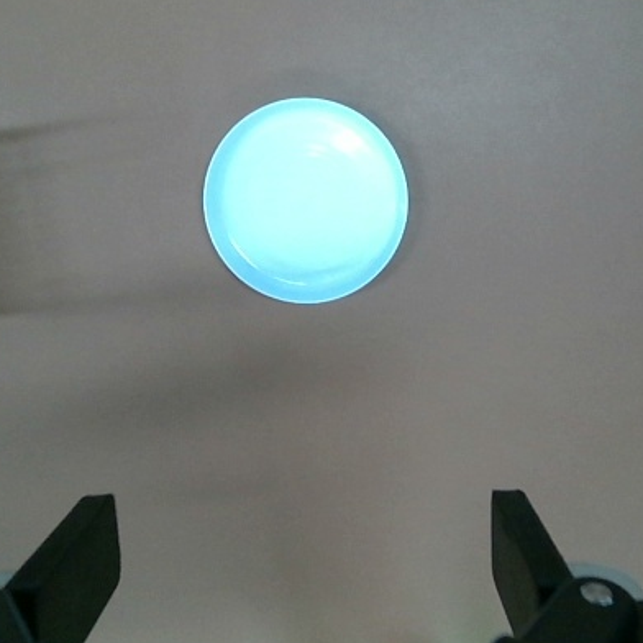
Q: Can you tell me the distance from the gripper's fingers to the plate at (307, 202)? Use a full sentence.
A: The distance from the fingertips to the plate at (307, 202) is 445 mm.
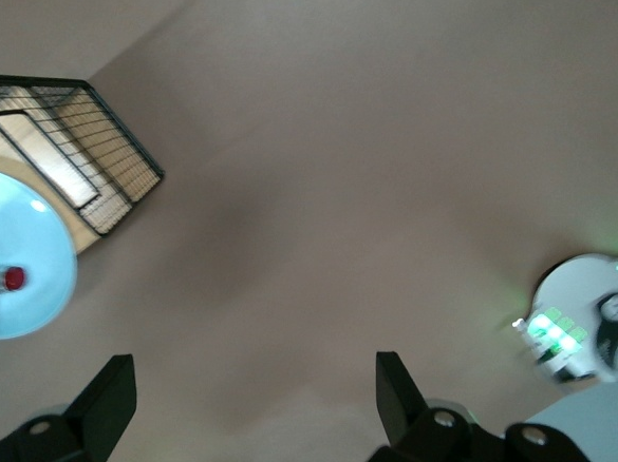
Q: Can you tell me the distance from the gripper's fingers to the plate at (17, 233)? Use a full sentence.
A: The distance from the fingertips to the plate at (17, 233) is 349 mm.
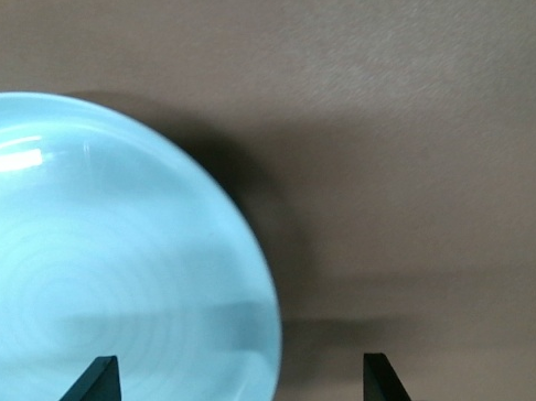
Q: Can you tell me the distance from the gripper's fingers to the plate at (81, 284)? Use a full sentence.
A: The distance from the fingertips to the plate at (81, 284) is 77 mm.
